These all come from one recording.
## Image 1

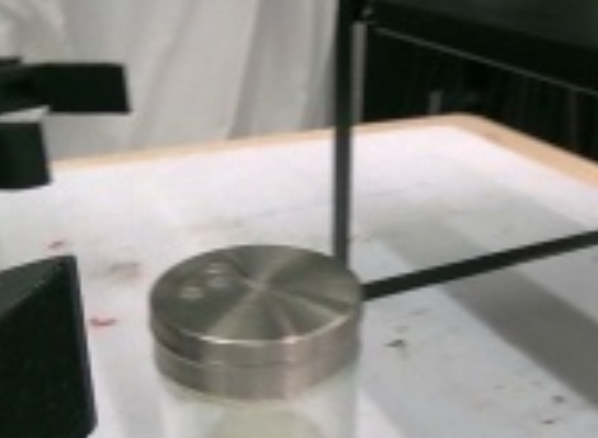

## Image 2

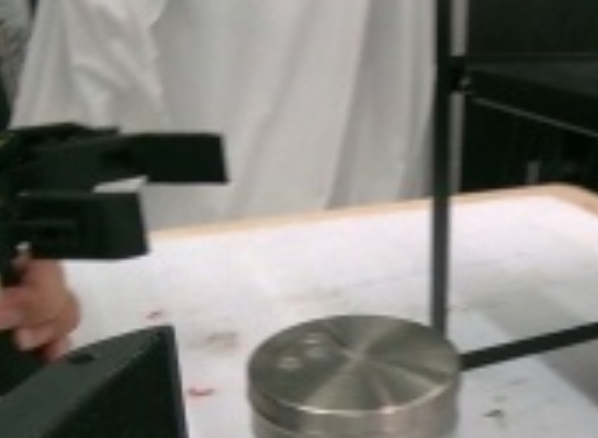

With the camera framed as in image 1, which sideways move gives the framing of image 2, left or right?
left

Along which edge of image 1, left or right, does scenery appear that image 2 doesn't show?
right

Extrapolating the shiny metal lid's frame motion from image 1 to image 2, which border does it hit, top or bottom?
bottom

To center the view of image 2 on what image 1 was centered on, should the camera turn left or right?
right

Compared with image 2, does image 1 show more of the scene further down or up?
down

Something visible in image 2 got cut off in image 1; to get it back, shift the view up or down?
up

